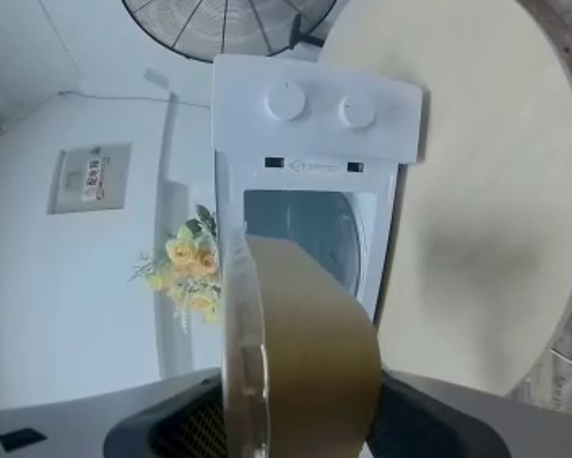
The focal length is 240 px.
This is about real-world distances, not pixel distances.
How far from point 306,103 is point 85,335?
1.587 metres

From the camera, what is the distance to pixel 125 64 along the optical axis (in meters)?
1.310

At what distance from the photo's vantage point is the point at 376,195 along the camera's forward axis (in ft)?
1.077

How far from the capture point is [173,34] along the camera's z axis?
2.441 feet

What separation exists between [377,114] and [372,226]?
0.512 ft

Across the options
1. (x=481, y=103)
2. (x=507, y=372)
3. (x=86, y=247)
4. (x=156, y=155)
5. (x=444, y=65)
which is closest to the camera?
(x=507, y=372)

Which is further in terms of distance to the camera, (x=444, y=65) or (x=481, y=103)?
(x=444, y=65)

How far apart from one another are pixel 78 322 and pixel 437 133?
1.707m

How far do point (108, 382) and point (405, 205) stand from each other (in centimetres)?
160.8

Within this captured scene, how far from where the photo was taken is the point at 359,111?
24.6 centimetres

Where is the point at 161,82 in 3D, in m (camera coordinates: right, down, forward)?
(-0.854, -1.011, 1.477)

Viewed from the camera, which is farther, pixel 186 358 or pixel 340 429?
pixel 186 358

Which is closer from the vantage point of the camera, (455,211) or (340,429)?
(340,429)

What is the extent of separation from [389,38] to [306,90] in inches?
9.81

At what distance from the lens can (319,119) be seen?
9.71 inches

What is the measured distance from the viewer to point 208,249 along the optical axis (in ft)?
0.991

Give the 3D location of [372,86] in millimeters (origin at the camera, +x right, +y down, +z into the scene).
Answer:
(94, -160, 245)

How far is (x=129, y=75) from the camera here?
138.1 centimetres

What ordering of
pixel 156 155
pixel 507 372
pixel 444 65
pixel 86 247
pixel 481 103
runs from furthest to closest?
pixel 156 155 → pixel 86 247 → pixel 444 65 → pixel 481 103 → pixel 507 372

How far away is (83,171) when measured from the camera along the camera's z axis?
1331mm

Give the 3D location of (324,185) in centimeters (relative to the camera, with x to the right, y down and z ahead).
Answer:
(4.8, -5.5, 30.6)

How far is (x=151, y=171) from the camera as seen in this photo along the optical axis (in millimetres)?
1391

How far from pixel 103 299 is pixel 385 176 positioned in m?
1.494
